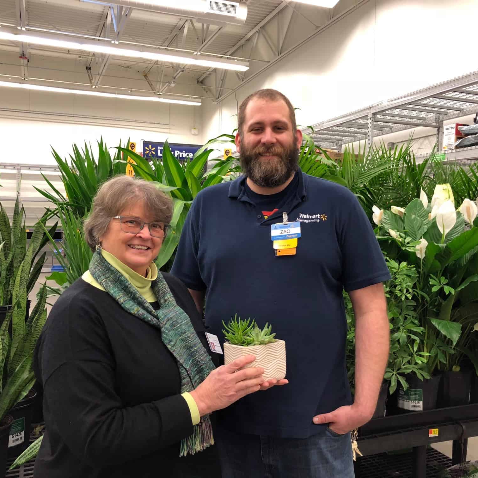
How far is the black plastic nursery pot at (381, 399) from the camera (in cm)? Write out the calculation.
Edge pixels: (386, 381), (376, 418)
Actual span ~ 12.6 cm
Apparent span = sqrt((386 - 376)**2 + (418 - 381)**2) = 38 px
Focal length ~ 460 px
Depth = focal length * actual span / apparent span = 460 * 12.6 / 38 = 152.5 cm
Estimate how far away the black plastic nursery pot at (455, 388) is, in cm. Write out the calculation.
Edge pixels: (453, 370), (453, 406)
Actual span ~ 12.7 cm
Apparent span = 406 - 370 = 36 px
Depth = focal length * actual span / apparent span = 460 * 12.7 / 36 = 162.3 cm
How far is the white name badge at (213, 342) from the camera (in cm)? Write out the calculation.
Edge pixels: (205, 332), (222, 354)
Actual span ~ 6.3 cm
Apparent span = sqrt((222 - 205)**2 + (354 - 332)**2) = 28 px
Depth = focal length * actual span / apparent span = 460 * 6.3 / 28 = 103.5 cm
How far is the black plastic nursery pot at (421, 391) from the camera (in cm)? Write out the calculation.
Edge pixels: (397, 394), (438, 393)
Actual span ~ 13.8 cm
Apparent span = sqrt((438 - 397)**2 + (394 - 393)**2) = 41 px
Depth = focal length * actual span / apparent span = 460 * 13.8 / 41 = 154.8 cm
